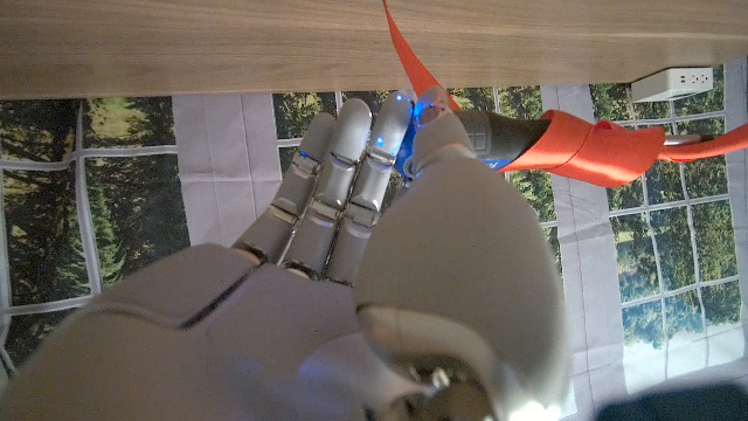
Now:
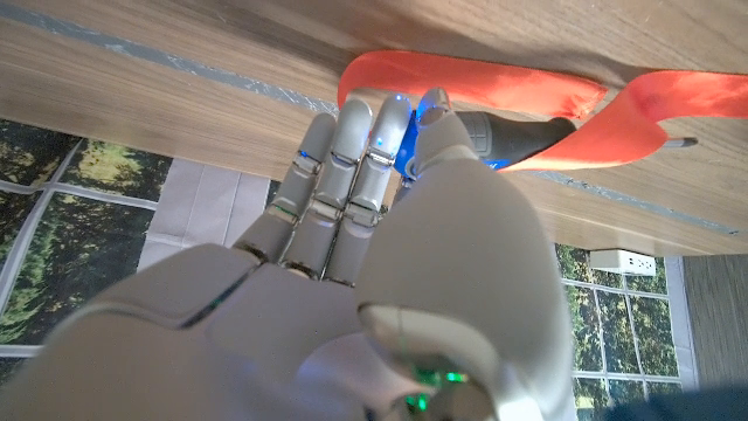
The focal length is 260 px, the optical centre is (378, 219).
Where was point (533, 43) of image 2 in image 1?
out of view
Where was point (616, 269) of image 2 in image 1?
[664, 95]
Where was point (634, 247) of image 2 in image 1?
[688, 60]
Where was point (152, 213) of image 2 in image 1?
[175, 156]
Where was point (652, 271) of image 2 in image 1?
[709, 85]
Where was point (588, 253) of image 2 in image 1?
[629, 86]
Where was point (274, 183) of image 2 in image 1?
[276, 96]
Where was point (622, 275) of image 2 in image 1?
[670, 101]
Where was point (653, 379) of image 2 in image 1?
[699, 202]
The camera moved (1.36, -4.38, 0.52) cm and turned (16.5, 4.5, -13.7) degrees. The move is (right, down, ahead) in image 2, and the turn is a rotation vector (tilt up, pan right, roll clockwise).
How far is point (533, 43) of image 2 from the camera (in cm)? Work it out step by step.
In image 1: out of view, so can't triangulate
Depth by eye ≈ 16.6 cm
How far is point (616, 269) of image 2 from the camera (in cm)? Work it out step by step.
In image 1: (664, 95)
Lens distortion: small, but non-square pixels can throw off triangulation
Depth by eye ≈ 65.5 cm
